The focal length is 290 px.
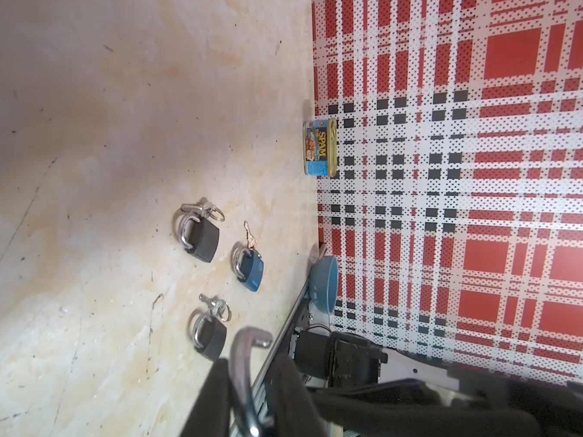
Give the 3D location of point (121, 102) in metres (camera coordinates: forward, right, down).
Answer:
(0.172, -0.109, -0.070)

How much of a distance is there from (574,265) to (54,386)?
0.824m

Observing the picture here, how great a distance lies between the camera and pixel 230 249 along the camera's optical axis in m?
0.317

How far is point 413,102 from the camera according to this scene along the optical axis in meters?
0.623

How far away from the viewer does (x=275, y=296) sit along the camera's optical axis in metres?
0.453

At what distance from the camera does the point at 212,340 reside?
0.271 metres

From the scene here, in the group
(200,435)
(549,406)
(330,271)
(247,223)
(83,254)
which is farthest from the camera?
(330,271)

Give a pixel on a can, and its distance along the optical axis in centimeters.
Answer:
(320, 146), 54.4 centimeters

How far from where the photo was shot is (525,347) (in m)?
0.724

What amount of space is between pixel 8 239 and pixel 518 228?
0.777 m

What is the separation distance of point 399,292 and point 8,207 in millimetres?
780

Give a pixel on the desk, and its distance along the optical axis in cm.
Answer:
(10, 176), 11.8 cm

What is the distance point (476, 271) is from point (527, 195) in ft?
0.568

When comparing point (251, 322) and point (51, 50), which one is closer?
point (51, 50)

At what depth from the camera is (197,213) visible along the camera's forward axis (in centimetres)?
25.2

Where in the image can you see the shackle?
(238, 369)

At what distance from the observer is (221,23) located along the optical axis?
27.3 cm

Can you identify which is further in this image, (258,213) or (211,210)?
(258,213)

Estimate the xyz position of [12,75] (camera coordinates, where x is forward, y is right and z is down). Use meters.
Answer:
(0.116, -0.128, -0.061)

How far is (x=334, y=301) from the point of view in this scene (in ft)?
2.254
